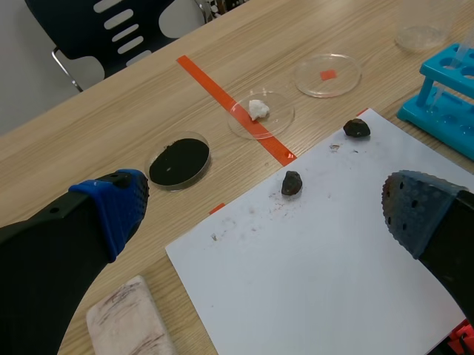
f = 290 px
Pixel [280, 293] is 0.0 cm above the tabletop.
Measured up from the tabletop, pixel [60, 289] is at 21.4 cm.
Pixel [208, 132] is 0.0 cm above the tabletop.
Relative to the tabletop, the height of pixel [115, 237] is 20.1 cm.
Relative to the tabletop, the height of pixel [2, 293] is 22.9 cm.
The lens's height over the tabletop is 27.7 cm.
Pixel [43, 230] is 22.8 cm above the tabletop.
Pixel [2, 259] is 23.3 cm above the tabletop.
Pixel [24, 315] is 22.1 cm above the tabletop.
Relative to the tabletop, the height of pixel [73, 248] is 21.6 cm.
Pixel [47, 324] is 21.4 cm above the tabletop.
